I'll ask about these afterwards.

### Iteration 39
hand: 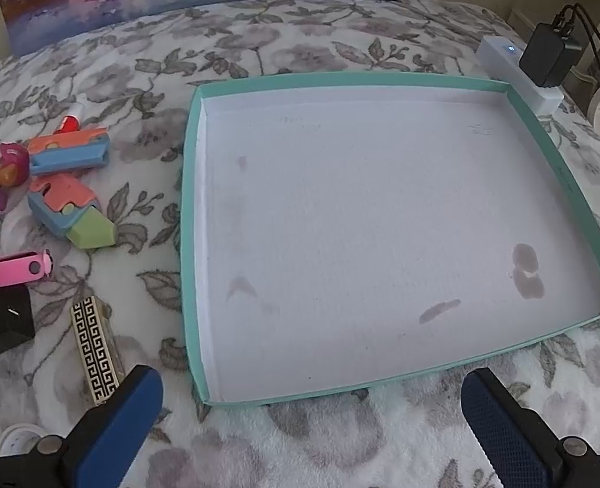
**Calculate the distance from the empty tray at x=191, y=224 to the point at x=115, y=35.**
Measured in 3D, the distance from the empty tray at x=191, y=224 to the point at x=115, y=35 is 36.2cm.

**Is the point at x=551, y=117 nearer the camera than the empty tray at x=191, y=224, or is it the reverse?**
Weighing the point at x=551, y=117 against the empty tray at x=191, y=224 for camera distance, the nearer is the empty tray at x=191, y=224.

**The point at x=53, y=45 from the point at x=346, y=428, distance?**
The direct distance between the point at x=53, y=45 and the point at x=346, y=428 works out to 59.0cm.

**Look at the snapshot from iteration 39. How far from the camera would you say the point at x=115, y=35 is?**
The range from the camera to the point at x=115, y=35 is 37.1cm.


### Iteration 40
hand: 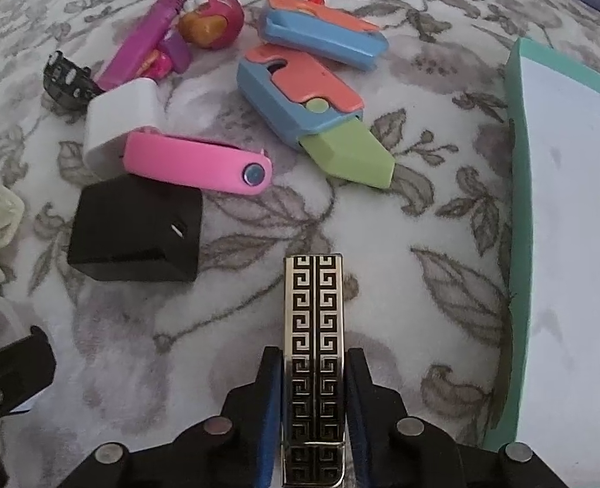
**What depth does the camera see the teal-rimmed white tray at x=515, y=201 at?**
The distance from the camera to the teal-rimmed white tray at x=515, y=201 comes out to 13.8cm.


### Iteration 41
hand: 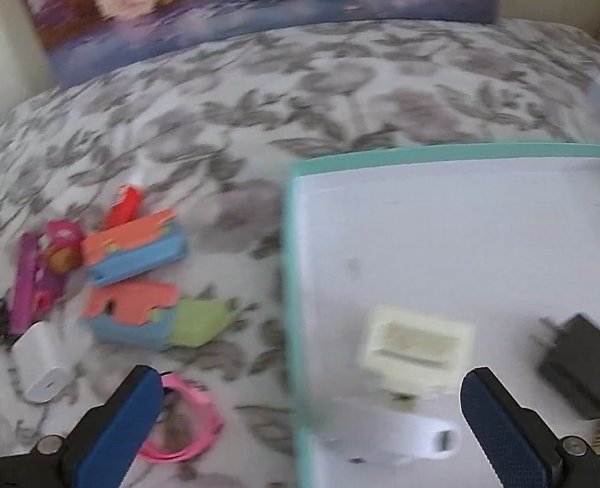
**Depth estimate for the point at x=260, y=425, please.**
The point at x=260, y=425 lies at roughly 18.0cm from the camera.

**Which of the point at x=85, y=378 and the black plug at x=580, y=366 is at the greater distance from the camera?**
Given the point at x=85, y=378 and the black plug at x=580, y=366, the farther one from the lens is the point at x=85, y=378.

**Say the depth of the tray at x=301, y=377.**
Judging by eye, the tray at x=301, y=377 is 16.9cm from the camera.

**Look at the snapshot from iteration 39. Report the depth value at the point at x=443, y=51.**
Seen from the camera, the point at x=443, y=51 lies at a depth of 35.3cm.

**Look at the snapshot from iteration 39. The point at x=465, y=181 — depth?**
The camera sees the point at x=465, y=181 at a depth of 25.3cm.


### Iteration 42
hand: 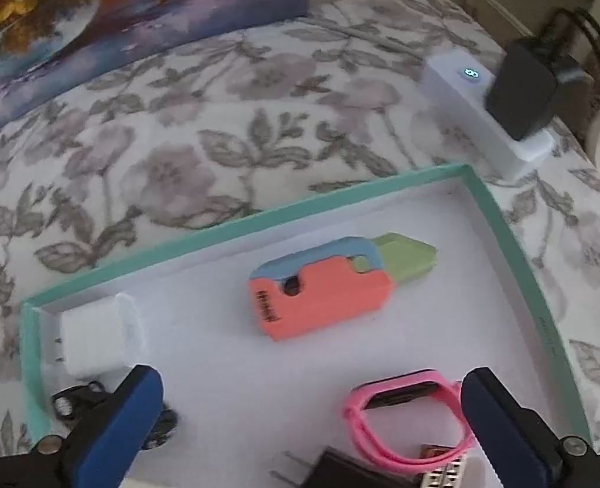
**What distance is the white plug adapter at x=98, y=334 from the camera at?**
Along the camera's viewing axis, the white plug adapter at x=98, y=334 is 16.6cm out.

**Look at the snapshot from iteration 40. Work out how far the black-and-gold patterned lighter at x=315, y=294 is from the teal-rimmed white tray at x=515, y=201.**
The straight-line distance between the black-and-gold patterned lighter at x=315, y=294 and the teal-rimmed white tray at x=515, y=201 is 10.0cm.

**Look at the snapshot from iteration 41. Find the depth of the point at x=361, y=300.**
The distance from the camera to the point at x=361, y=300 comes out to 20.4cm.

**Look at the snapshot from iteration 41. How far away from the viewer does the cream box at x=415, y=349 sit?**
Relative to the camera, the cream box at x=415, y=349 sits at a depth of 15.9cm.

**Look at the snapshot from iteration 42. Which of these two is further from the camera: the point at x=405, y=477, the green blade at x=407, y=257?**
Comparing the point at x=405, y=477 with the green blade at x=407, y=257, the object at greater depth is the green blade at x=407, y=257.

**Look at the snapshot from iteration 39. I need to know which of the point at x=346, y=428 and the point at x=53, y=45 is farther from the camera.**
Comparing the point at x=53, y=45 and the point at x=346, y=428, the more distant object is the point at x=53, y=45.

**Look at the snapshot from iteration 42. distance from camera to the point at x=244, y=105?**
Measured from the camera, the point at x=244, y=105 is 26.3cm away.

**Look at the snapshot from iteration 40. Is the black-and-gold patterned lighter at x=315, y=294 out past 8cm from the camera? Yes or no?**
yes

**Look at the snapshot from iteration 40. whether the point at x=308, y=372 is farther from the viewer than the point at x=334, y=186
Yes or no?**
no

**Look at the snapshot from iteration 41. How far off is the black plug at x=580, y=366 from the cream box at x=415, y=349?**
The distance separating the cream box at x=415, y=349 and the black plug at x=580, y=366 is roughly 9.6cm.

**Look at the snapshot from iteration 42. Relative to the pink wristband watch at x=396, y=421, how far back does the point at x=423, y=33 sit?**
The depth of the point at x=423, y=33 exceeds that of the pink wristband watch at x=396, y=421 by 14.1cm.

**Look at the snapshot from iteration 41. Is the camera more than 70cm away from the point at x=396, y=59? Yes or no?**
no

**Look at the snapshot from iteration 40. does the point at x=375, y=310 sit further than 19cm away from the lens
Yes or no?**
no

